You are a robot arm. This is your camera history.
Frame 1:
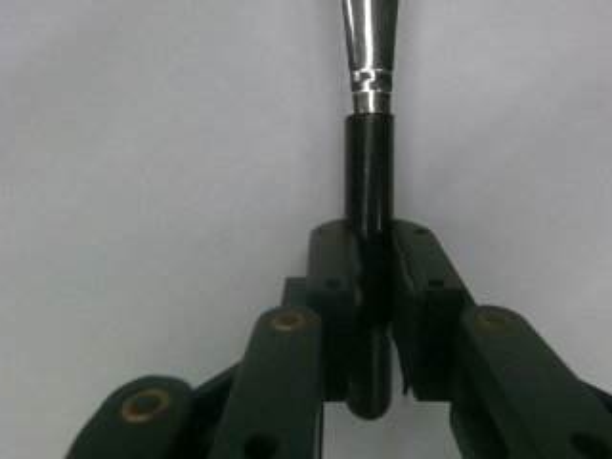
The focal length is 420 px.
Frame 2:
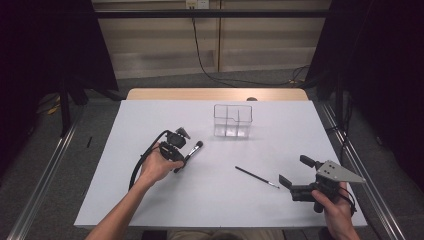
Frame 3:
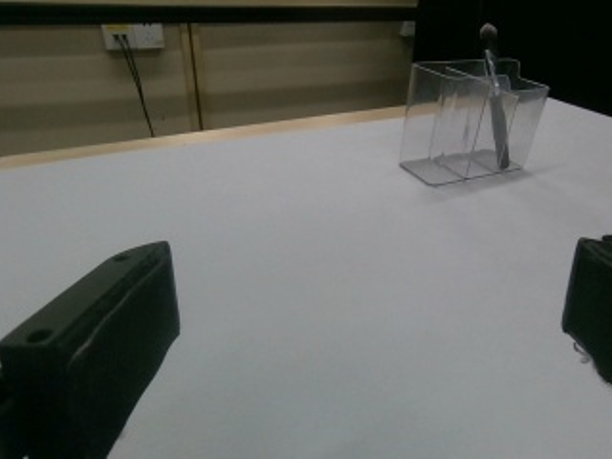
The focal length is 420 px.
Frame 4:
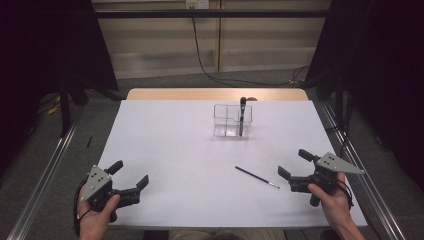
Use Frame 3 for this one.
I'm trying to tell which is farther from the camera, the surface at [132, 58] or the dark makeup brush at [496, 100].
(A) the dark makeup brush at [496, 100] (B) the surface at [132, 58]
B
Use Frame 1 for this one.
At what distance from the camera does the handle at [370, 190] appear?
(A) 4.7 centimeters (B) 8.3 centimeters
B
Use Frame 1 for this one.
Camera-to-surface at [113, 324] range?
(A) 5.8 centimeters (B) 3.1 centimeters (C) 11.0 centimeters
C
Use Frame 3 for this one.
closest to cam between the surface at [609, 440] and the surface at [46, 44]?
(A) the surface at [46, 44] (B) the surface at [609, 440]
B
